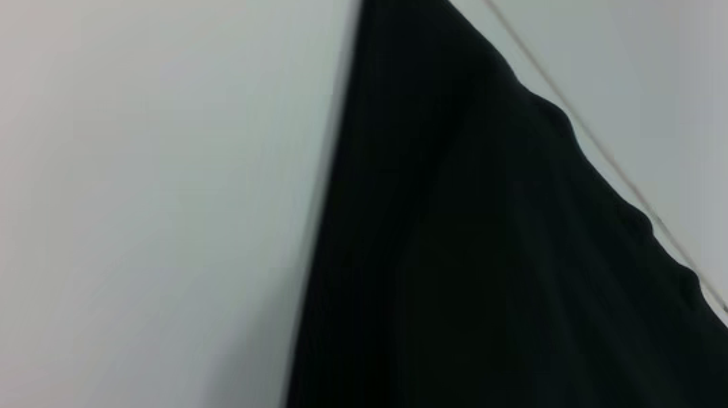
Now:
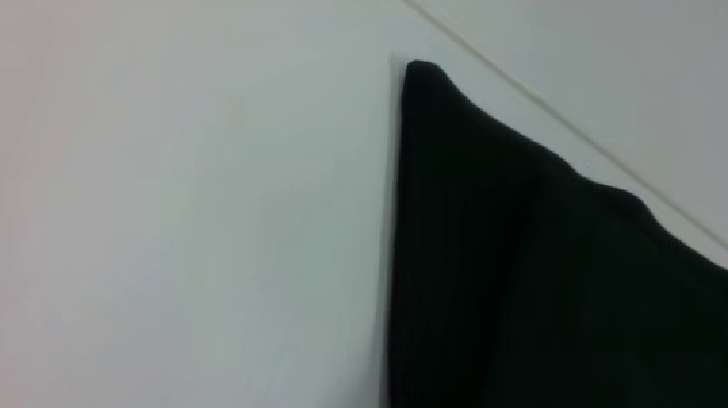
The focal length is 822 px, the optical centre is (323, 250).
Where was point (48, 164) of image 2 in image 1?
out of view
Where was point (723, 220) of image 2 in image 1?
[635, 167]
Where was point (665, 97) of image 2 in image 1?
[603, 40]
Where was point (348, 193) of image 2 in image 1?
[306, 34]
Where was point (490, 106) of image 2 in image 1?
out of view
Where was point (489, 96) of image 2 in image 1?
out of view
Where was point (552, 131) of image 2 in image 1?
[502, 38]
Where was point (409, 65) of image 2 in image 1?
out of view
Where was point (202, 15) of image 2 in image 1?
out of view
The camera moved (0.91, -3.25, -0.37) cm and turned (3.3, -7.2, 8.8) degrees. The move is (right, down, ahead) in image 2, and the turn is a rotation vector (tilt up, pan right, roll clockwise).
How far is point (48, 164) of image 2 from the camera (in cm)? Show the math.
In image 1: out of view, so can't triangulate
Estimated depth ≈ 18.3 cm
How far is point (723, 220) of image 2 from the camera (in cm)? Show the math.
In image 1: (635, 167)
Lens distortion: small
Corrected for the turn = (635, 167) rotated by (-3.3, 7.2, -8.8) degrees = (743, 154)
Disparity in y = 154 − 220 = -66 px
Pixels from centre = 154 − 250 = -96 px
Depth = (focal length × move down − pixels from centre × move ahead) / disparity = (822 × (-3.25) − (-96) × (-0.37)) / (-66) = (-2671.5 − 35.52) / (-66) = -2707.02 / (-66) = 41.0 cm
